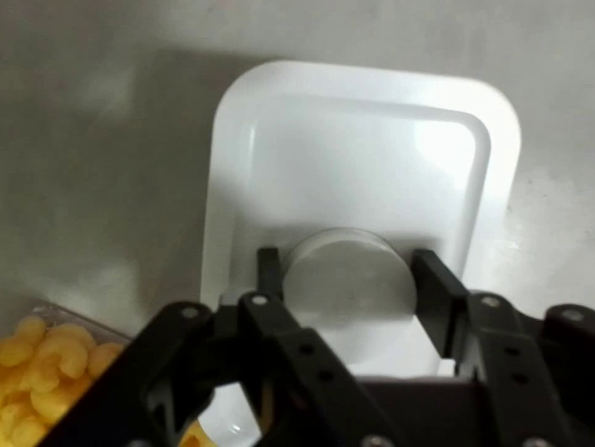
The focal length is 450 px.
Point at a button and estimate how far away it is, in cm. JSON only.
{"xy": [350, 282], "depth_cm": 16.0}
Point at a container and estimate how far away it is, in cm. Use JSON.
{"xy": [37, 373], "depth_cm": 24.7}
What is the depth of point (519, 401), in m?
0.08
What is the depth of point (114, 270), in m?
0.29
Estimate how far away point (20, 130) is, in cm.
27.4
